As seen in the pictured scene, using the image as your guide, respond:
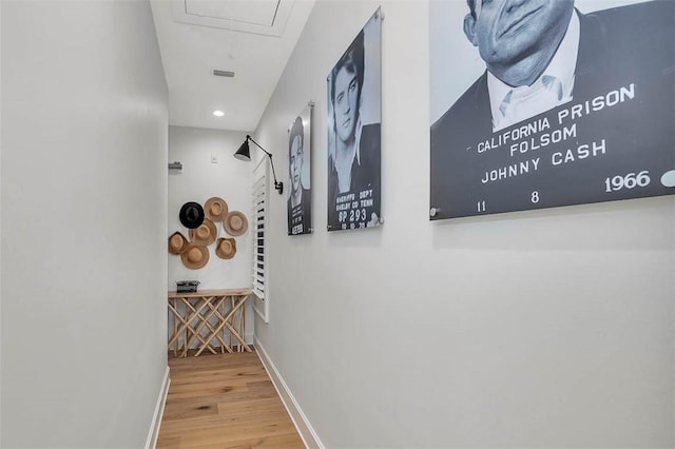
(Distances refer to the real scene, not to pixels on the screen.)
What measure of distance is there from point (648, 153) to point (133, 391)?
2035mm

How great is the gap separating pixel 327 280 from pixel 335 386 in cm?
52

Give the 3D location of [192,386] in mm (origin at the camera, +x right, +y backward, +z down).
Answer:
(-1251, -3453, 1397)

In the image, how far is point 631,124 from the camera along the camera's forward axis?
619 mm

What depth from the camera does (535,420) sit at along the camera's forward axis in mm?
812

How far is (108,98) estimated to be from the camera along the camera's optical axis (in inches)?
52.0

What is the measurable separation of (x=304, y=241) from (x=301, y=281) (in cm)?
28

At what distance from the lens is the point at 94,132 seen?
1.15 meters

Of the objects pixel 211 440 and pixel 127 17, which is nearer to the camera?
pixel 127 17

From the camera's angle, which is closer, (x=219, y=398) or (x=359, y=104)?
(x=359, y=104)

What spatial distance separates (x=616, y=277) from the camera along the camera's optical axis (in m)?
0.66

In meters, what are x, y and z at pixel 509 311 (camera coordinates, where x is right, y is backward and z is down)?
(0.38, -0.88, 0.19)

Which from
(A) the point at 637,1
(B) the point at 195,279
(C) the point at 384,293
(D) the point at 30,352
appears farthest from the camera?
(B) the point at 195,279

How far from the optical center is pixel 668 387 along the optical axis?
1.94 ft

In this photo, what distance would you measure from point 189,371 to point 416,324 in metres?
3.28

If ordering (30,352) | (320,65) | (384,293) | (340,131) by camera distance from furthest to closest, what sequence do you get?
(320,65)
(340,131)
(384,293)
(30,352)

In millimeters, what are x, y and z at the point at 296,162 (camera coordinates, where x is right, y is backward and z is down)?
(-279, -2752, -424)

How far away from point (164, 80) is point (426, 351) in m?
3.06

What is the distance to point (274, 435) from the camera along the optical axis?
2584 mm

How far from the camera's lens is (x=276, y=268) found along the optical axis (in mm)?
3514

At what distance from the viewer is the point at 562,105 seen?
0.73 m

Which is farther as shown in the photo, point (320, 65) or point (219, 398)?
point (219, 398)

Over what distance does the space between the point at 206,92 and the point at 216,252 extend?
1.90 m
